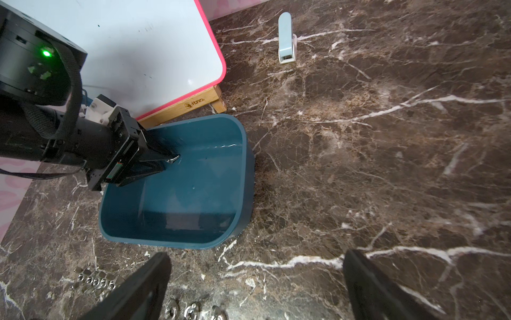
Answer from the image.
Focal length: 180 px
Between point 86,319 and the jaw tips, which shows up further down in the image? Point 86,319.
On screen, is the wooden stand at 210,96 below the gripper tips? No.
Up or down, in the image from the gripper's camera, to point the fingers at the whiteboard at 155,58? Up.
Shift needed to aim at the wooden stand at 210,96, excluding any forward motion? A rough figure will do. 7 cm to the left, 4 cm up.
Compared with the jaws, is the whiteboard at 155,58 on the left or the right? Left.
